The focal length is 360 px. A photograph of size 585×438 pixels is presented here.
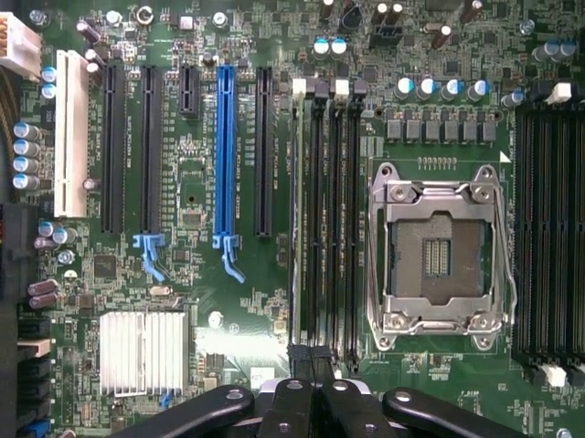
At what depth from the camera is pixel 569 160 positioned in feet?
0.661

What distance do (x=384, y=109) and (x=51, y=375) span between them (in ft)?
0.783

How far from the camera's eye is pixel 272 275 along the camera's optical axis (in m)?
0.200

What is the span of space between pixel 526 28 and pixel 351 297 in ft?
0.591

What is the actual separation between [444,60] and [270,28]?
100 mm

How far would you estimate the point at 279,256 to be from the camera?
0.656 ft

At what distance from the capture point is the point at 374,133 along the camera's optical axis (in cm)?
20.1

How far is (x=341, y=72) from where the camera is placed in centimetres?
20.1

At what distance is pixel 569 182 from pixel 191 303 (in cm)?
22.3

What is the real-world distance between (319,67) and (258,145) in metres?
0.057

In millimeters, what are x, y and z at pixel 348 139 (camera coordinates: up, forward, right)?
(47, 199, 31)

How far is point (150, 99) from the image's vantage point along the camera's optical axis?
195 millimetres

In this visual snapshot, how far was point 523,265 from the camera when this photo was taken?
19.9 centimetres

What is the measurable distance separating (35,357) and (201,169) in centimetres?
13.8

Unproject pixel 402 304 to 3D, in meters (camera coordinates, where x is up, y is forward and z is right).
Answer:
(-0.044, 0.195, 0.060)

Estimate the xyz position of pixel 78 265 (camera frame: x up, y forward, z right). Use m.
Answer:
(-0.023, 0.199, -0.119)

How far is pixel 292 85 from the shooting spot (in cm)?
18.2

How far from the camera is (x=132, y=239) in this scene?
0.655 ft
